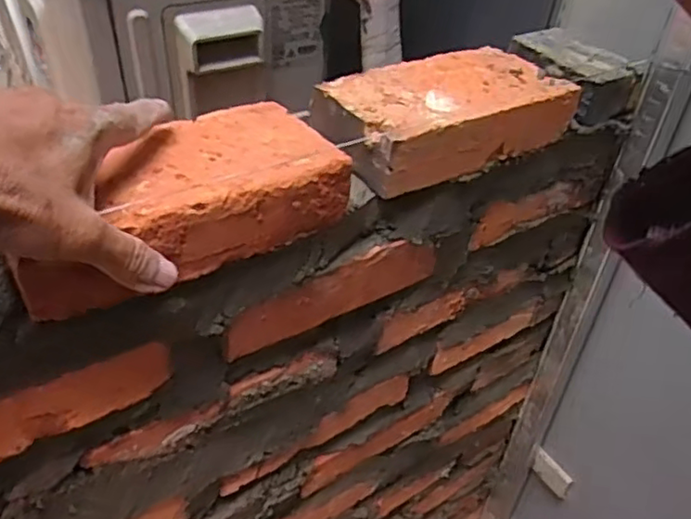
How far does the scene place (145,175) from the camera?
0.37 meters

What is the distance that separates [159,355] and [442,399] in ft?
1.18

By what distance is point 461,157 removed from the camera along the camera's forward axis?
0.45m

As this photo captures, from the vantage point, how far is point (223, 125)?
41.6 centimetres

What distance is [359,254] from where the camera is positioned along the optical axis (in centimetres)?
45.2

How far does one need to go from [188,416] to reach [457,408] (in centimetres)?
35.1

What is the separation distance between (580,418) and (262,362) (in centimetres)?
55.5

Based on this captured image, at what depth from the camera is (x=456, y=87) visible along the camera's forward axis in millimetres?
476

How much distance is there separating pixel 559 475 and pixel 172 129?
2.215 feet

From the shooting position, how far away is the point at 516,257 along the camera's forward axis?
585mm

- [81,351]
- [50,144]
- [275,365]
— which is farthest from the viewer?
[275,365]

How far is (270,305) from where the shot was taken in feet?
1.40

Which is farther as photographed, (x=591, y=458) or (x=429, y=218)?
(x=591, y=458)

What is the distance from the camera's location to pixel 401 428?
0.65m

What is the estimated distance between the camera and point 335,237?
16.93 inches

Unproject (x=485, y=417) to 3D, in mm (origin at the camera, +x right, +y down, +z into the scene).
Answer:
(168, 188, 763)

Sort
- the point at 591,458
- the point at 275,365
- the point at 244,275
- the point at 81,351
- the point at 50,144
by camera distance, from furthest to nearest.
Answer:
1. the point at 591,458
2. the point at 275,365
3. the point at 244,275
4. the point at 81,351
5. the point at 50,144

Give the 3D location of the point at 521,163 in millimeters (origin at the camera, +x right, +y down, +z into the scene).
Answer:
(140, -76, 506)

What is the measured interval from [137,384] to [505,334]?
1.316 feet

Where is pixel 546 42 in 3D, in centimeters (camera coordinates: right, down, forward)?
(17.4, -18.8, 55.0)

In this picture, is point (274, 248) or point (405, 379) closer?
point (274, 248)

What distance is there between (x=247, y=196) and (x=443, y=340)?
30.8 cm
